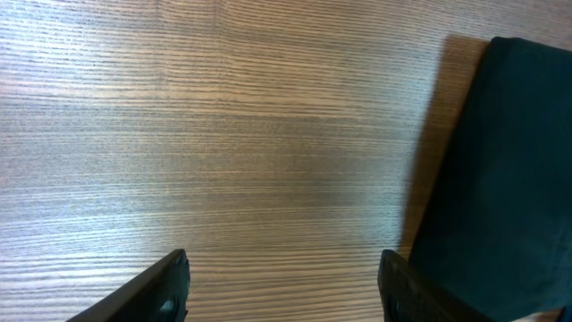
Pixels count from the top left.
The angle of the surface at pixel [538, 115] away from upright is 65 degrees.
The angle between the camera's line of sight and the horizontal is 67 degrees.
